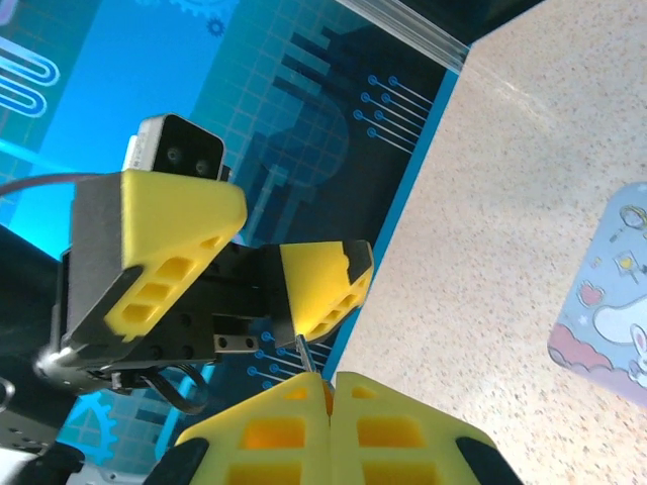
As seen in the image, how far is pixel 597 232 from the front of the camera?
266 millimetres

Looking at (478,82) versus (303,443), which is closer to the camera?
(303,443)

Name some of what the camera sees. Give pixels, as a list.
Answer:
- key (302, 354)

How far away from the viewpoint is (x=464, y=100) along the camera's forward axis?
26.48 inches

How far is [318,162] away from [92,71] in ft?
1.34

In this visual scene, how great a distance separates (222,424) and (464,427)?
4.1 cm

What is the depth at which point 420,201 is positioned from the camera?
678 mm

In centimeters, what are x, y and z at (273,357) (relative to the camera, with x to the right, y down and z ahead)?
(-10.1, 21.6, 77.3)

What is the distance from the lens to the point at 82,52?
2.087 feet

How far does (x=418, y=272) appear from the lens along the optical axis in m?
0.60

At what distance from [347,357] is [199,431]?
0.66 metres

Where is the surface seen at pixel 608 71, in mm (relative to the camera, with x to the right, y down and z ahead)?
(296, -184, 410)

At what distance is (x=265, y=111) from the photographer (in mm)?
723

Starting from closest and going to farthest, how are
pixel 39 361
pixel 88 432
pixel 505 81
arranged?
1. pixel 39 361
2. pixel 505 81
3. pixel 88 432

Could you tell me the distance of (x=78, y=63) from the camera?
63.6 cm

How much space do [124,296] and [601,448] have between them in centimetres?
33.3

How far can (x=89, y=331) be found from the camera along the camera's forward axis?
0.416 feet

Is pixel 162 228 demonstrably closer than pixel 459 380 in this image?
Yes
